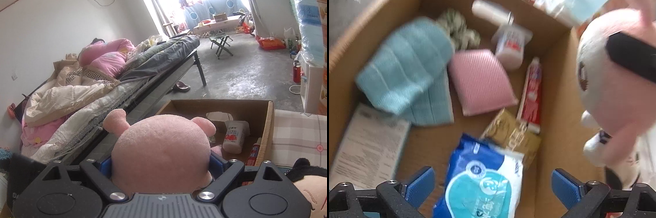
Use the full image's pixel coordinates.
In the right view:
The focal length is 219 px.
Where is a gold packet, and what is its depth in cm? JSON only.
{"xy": [513, 134], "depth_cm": 28.2}
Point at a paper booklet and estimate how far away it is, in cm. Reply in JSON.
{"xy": [367, 143], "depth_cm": 19.9}
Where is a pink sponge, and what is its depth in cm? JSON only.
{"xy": [481, 79], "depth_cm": 30.0}
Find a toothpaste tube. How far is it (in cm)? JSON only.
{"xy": [532, 94], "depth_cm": 35.2}
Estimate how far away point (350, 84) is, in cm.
17.0
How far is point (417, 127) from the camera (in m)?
0.251
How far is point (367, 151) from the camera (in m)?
0.196
